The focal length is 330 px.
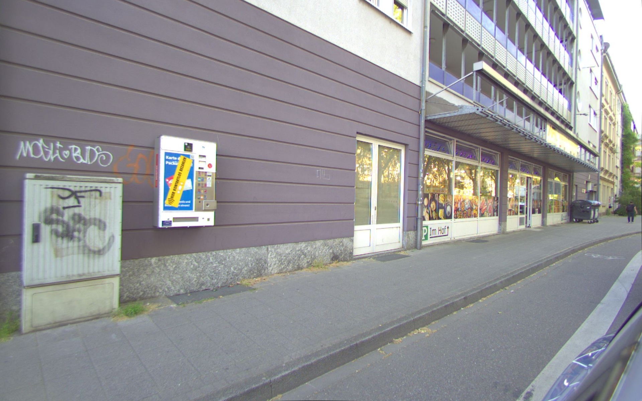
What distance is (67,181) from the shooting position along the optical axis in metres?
3.14

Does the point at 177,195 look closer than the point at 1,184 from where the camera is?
No

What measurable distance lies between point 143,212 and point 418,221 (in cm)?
623

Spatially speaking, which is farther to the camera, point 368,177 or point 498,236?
point 498,236

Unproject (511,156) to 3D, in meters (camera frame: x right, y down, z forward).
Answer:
(8.06, -1.61, 13.75)

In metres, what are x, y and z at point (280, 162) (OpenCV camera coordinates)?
(-0.58, -0.53, 5.29)

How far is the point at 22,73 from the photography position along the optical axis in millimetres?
3158

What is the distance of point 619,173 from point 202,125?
169ft

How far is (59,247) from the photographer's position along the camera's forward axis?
310 cm

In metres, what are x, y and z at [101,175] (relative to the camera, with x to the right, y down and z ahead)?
(-2.24, -0.21, 3.45)

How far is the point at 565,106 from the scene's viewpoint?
1966cm

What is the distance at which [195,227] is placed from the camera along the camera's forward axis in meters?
4.32

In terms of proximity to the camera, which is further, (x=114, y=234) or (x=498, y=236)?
(x=498, y=236)

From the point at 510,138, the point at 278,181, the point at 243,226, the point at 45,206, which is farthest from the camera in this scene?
the point at 510,138

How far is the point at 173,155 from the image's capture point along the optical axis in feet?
12.7

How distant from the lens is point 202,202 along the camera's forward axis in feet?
13.4

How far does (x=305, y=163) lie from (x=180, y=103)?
7.15 feet

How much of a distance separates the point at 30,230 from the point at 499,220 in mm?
13339

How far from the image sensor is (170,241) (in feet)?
13.5

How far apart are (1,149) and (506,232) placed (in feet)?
45.4

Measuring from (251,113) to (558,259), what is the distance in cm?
824

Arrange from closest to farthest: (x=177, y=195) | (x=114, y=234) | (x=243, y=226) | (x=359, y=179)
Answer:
(x=114, y=234), (x=177, y=195), (x=243, y=226), (x=359, y=179)

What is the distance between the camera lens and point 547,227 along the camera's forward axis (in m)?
14.8
